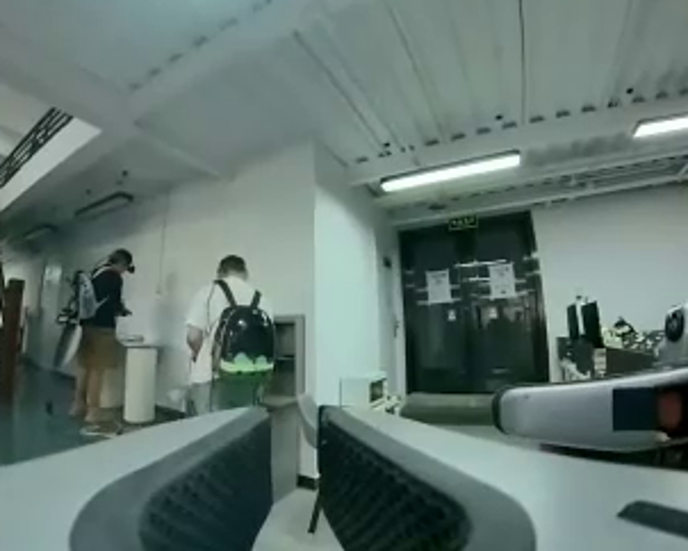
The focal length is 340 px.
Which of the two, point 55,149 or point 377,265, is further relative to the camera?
point 377,265

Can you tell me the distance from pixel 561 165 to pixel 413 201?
1.91 meters

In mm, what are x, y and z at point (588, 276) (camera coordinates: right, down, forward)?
(3318, 68, 4313)

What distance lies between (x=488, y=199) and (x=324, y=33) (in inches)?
135.30

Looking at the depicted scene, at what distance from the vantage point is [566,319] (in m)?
4.37

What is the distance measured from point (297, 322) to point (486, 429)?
3042 millimetres

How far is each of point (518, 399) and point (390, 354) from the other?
14.984 ft

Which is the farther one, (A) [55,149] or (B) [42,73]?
(A) [55,149]

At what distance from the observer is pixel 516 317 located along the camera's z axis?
15.453 ft

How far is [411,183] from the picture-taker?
10.334 ft

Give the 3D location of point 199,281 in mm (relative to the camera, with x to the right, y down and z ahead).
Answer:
(-1433, 73, 3251)

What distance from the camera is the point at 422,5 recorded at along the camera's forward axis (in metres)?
1.72

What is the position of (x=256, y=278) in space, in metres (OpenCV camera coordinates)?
(-0.768, 0.036, 2.973)

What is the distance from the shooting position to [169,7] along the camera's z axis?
1.50 m

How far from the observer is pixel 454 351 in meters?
4.98

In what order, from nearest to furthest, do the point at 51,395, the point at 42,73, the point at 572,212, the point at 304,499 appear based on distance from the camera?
the point at 42,73
the point at 304,499
the point at 51,395
the point at 572,212

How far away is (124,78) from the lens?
1.98 m

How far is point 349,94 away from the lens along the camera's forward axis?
251.5cm

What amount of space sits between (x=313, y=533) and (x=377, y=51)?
3127 mm

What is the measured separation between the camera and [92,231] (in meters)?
4.35

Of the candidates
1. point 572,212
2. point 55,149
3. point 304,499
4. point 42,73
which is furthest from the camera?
point 572,212

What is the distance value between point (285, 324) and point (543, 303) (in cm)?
370.8
